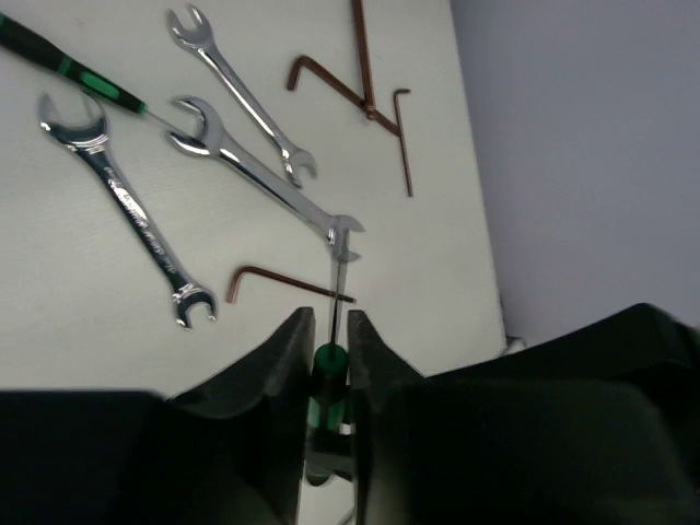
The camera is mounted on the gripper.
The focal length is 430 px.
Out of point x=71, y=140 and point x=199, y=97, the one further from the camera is point x=199, y=97.
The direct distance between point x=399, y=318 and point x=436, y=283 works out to 8.6 centimetres.
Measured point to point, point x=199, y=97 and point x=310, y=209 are 13.1 centimetres apart.
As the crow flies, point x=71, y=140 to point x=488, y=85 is 55.7 centimetres.
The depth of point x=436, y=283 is 55.4 centimetres.
